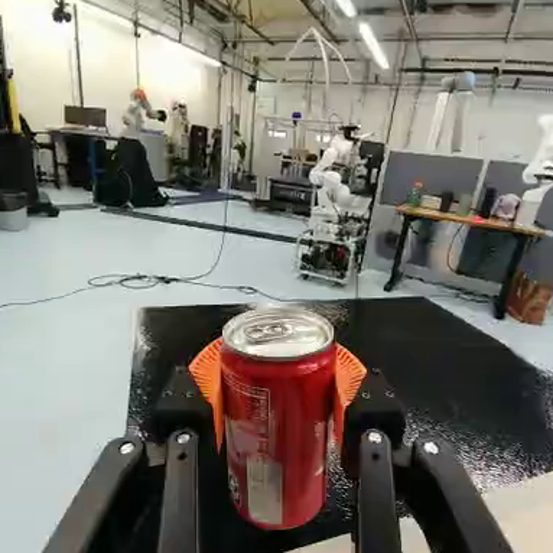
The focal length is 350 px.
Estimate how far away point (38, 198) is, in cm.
379.9
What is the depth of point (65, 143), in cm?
602.2
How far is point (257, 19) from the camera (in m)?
7.049
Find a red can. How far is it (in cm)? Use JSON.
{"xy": [279, 350], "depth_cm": 15.7}
